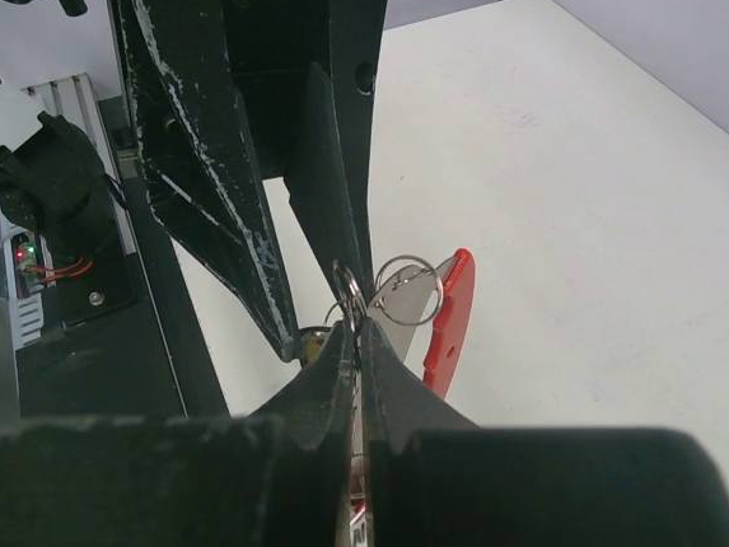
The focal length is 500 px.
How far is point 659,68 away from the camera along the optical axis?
0.704 metres

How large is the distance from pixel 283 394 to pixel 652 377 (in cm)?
46.3

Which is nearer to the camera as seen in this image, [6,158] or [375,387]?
[375,387]

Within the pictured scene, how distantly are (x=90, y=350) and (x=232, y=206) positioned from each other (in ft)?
1.287

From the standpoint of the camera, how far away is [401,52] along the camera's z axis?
2.422ft

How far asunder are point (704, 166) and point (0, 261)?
821mm

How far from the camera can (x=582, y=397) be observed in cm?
44.1

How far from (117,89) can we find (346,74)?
0.704 metres

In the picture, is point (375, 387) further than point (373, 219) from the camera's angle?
No

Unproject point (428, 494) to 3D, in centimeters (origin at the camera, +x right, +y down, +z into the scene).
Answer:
(0.4, 1.5, 3.4)

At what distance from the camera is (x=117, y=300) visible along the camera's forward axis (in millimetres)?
480

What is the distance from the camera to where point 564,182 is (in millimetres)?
592

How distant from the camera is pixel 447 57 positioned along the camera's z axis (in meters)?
0.733

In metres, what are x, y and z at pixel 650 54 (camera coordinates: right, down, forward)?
(0.412, -0.316, 0.709)

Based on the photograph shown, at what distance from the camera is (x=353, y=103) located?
0.496 ft

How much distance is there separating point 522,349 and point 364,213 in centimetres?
35.4

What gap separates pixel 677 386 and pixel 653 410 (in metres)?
0.037

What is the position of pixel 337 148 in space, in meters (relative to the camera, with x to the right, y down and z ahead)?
(-0.008, -0.038, 0.152)

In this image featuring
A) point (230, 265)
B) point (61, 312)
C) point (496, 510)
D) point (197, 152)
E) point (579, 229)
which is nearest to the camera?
point (496, 510)

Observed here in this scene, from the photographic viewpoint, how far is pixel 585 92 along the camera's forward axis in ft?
2.270

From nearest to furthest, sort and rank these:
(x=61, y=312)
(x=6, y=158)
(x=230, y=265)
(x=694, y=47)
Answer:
(x=230, y=265), (x=6, y=158), (x=61, y=312), (x=694, y=47)

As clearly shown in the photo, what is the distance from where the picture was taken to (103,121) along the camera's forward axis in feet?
2.145

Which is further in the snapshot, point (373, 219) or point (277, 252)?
point (373, 219)
